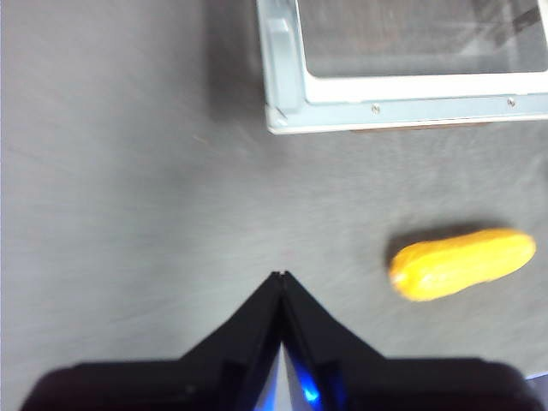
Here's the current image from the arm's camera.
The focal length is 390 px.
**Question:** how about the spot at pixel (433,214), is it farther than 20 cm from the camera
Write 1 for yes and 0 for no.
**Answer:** 1

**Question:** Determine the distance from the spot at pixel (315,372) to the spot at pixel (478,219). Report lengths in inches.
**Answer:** Around 13.7 in

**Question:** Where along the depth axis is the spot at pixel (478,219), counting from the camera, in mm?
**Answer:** Around 368 mm

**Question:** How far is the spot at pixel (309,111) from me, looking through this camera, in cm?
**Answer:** Around 29.9 cm

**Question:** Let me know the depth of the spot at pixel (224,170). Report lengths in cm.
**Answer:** Around 33.5 cm

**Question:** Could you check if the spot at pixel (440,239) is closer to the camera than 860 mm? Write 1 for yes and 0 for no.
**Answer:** 1

